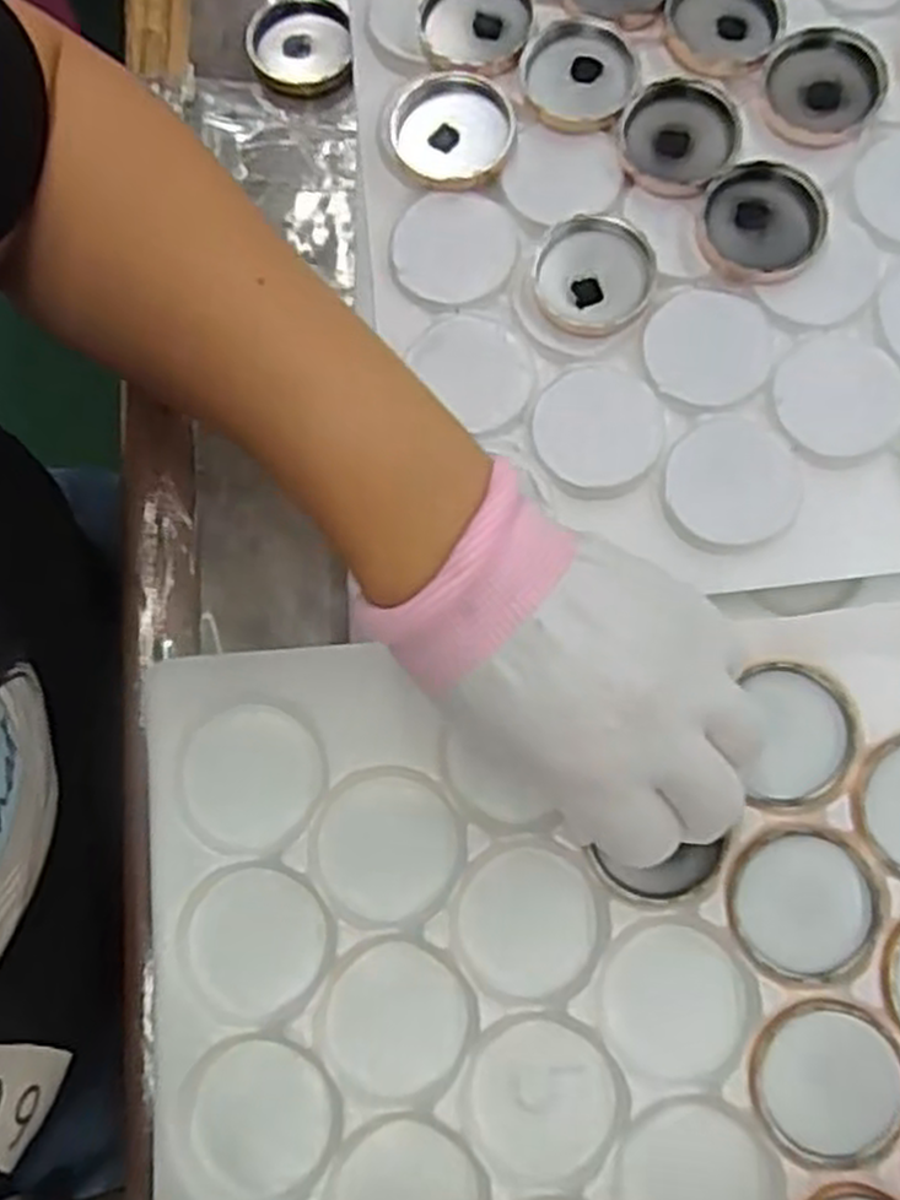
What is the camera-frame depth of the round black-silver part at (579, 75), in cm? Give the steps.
Opposite edges: (518, 76), (640, 76)
Physical size across the line of sight ~ 5.1 cm
Size in the image = 640 - 518 = 122 px
Focal length ~ 960 px
Distance from the camera = focal length * physical size / size in the image = 960 * 5.1 / 122 = 40.1 cm
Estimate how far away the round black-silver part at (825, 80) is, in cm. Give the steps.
Opposite edges: (761, 87), (887, 87)
Physical size across the line of sight ~ 5.1 cm
Size in the image = 887 - 761 = 126 px
Distance from the camera = focal length * physical size / size in the image = 960 * 5.1 / 126 = 38.9 cm
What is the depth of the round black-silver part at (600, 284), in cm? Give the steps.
Opposite edges: (530, 274), (656, 274)
Physical size across the line of sight ~ 5.0 cm
Size in the image = 656 - 530 = 126 px
Distance from the camera = focal length * physical size / size in the image = 960 * 5.0 / 126 = 38.1 cm
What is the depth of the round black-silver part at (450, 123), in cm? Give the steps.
Opposite edges: (386, 130), (515, 130)
Physical size across the line of sight ~ 5.3 cm
Size in the image = 515 - 386 = 129 px
Distance from the camera = focal length * physical size / size in the image = 960 * 5.3 / 129 = 39.4 cm
